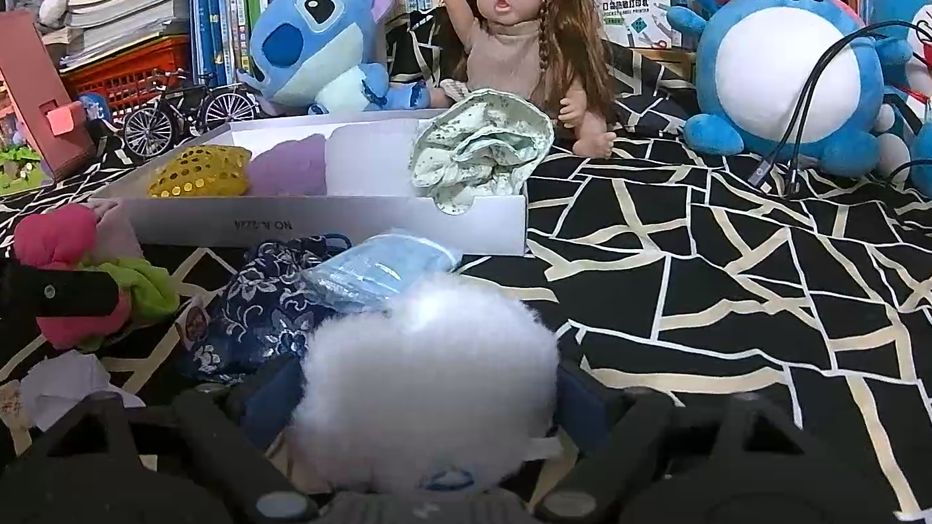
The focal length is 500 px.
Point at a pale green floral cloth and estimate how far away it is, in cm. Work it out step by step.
Location: (479, 149)
Opposite edges: (433, 119), (523, 182)
Size in the image = √((523 − 433)² + (182 − 119)²) = 110 px
Physical size ≈ 6.2 cm
Depth = focal length × physical size / size in the image = 500 × 6.2 / 110 = 28.2 cm
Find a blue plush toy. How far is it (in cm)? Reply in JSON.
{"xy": [313, 38], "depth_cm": 43.5}
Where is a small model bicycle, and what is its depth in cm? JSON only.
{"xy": [185, 110], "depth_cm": 54.2}
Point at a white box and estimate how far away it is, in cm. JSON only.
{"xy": [229, 224], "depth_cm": 27.6}
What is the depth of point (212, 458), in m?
0.065
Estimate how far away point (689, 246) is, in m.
0.254
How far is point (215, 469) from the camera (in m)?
0.063
